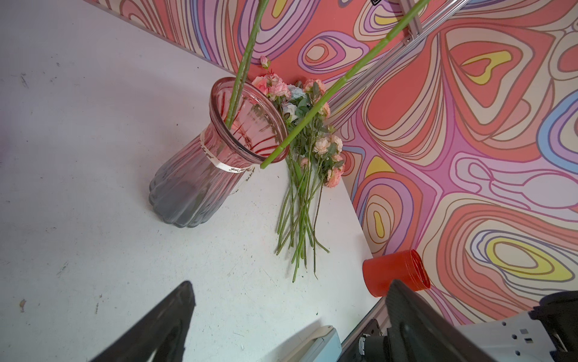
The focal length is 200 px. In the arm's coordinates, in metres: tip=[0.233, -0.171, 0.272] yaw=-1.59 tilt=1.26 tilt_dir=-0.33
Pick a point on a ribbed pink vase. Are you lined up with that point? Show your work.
Ribbed pink vase: at (191, 186)
Spot straight below the gripper: (136, 330)
Error right in the picture ~ -0.019 m (as if seen from straight overhead; perspective puts the point's pixel right of the landing spot)
Error up in the picture ~ 0.132 m
Picture right, in the arm's axes = (cos(yaw), sin(yaw)) = (cos(-1.59), sin(-1.59)) = (-0.019, -1.000)
Picture up, in the arm's axes = (-sin(yaw), cos(yaw)) = (1.000, -0.019)
Move = error right * picture right + error up * picture up = -0.019 * (-0.019, -1.000) + 0.132 * (1.000, -0.019) = (0.132, 0.016) m
Goal = tip + move = (0.233, -0.171) + (0.132, 0.016) = (0.365, -0.155) m
Distance to move = sqrt(0.132**2 + 0.016**2) = 0.133 m
Lined up (within 0.02 m)? 0.133 >= 0.02, so no
